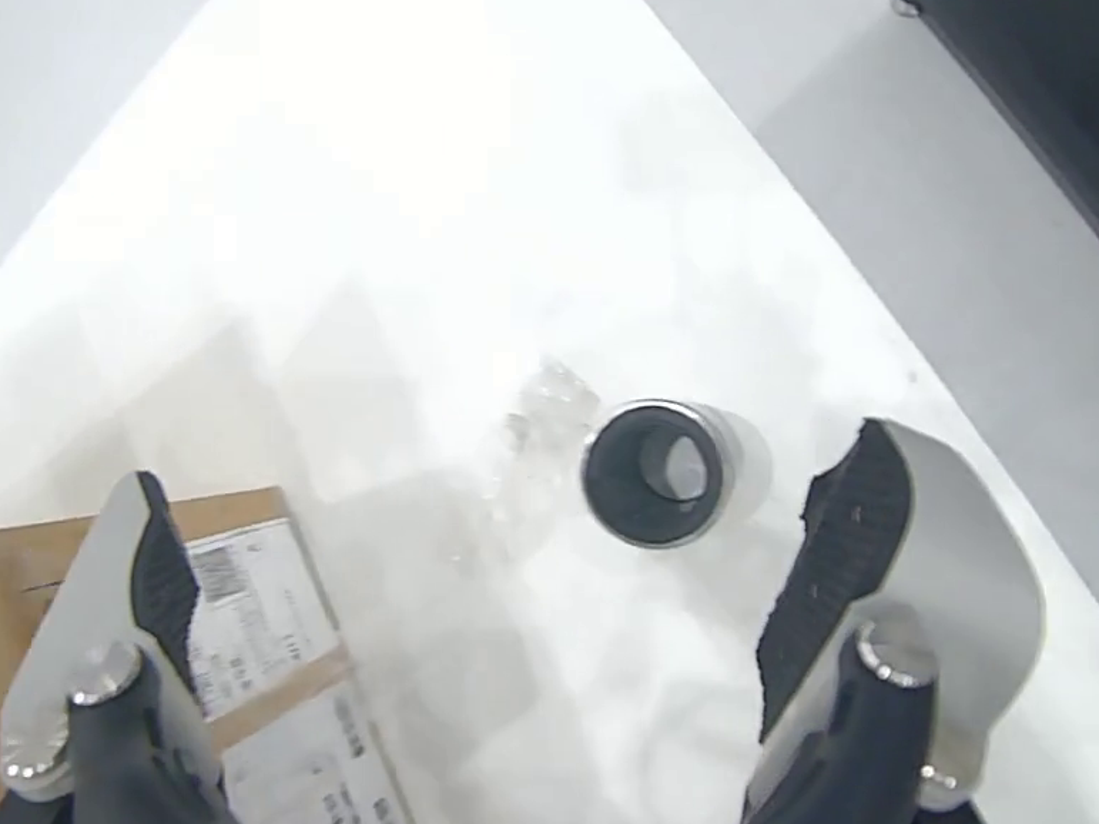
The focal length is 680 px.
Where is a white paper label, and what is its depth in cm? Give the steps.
Position in the image: (264, 620)
Edge pixels: (233, 530), (271, 685)
Apparent span = √((271 − 233)² + (685 − 530)²) = 160 px
Physical span ≈ 7.5 cm
Depth = focal length × physical span ÷ apparent span = 680 × 7.5 ÷ 160 = 31.9 cm
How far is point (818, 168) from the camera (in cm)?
79.7
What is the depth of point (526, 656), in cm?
33.1
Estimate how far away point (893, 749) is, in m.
0.06
